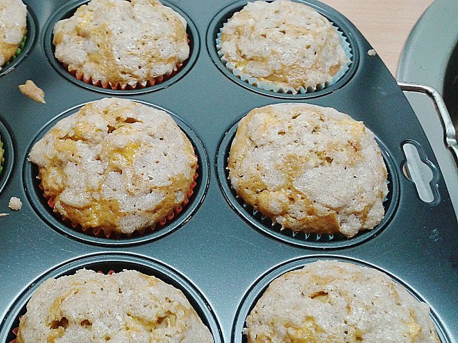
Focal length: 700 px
Judging by the image, how wide do you think the baked muffin seen at (116, 166) is?
Options: 4.2 centimetres | 6.8 centimetres
6.8 centimetres
camera to the paper cupcake liner seen at (136, 233) distance pls
Options: 18.3 centimetres | 28.7 centimetres | 11.7 centimetres | 7.5 centimetres
28.7 centimetres
distance from the red striped paper liner seen at (127, 85) to the paper cupcake liner seen at (136, 233)?
Options: 13.2 centimetres | 7.6 centimetres | 4.4 centimetres | 23.0 centimetres
7.6 centimetres
